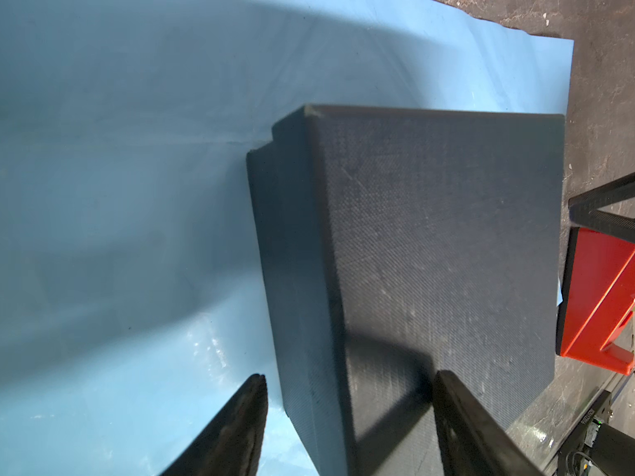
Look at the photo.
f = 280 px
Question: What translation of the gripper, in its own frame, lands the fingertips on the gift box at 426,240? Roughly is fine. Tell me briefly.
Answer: It's 1 in right, 2 in up and 1 in forward.

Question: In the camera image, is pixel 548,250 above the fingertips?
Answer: Yes.

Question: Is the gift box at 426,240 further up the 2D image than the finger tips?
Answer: Yes.

